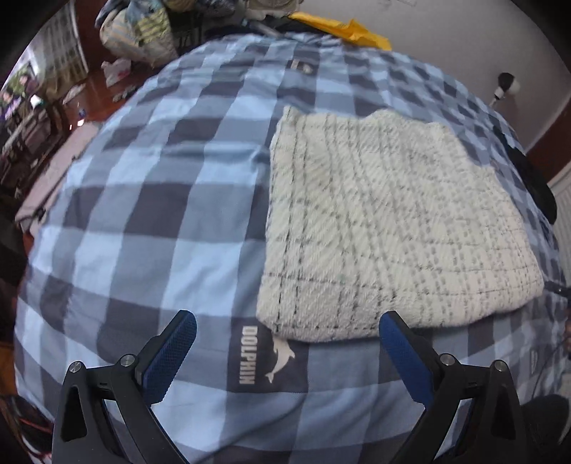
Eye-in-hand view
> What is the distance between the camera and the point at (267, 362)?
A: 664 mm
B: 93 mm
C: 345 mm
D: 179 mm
D: 179 mm
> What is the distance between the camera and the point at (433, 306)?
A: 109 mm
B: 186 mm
B: 186 mm
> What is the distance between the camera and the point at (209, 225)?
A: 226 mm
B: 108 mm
A: 226 mm
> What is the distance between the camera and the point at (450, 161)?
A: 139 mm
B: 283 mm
B: 283 mm
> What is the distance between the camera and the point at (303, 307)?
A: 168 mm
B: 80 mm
A: 168 mm
